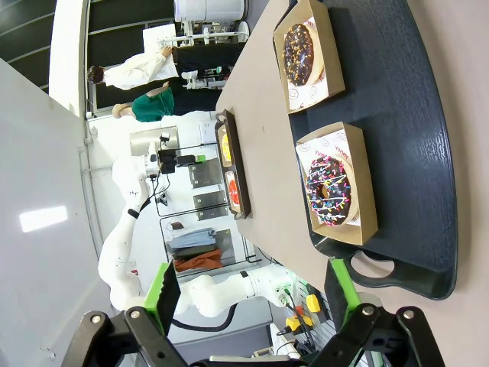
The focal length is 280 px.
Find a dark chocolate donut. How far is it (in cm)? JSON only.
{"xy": [328, 190], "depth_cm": 34.1}
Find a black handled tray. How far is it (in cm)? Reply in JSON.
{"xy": [390, 99], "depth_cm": 25.2}
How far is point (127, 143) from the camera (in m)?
4.307
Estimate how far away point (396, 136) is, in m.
0.257
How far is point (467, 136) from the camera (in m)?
0.175
